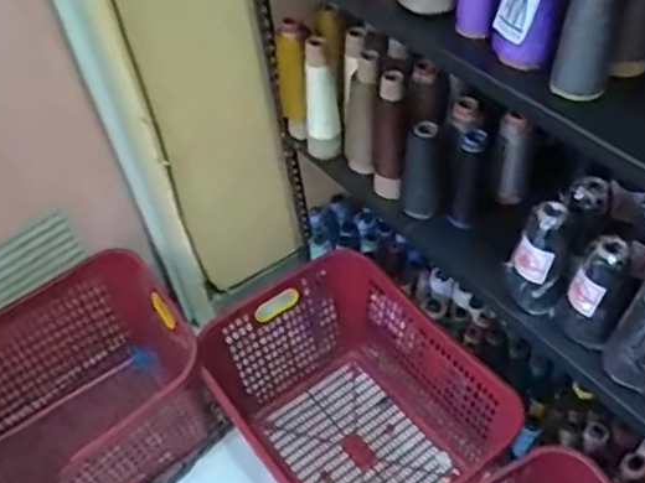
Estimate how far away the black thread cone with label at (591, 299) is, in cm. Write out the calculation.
Opposite edges: (626, 241), (571, 339)
Actual size ≈ 15.9 cm
Size in pixels = √((626 - 571)² + (339 - 241)²) = 112 px
Focal length ≈ 690 px
Distance = focal length × actual size / size in pixels = 690 × 15.9 / 112 = 98.0 cm
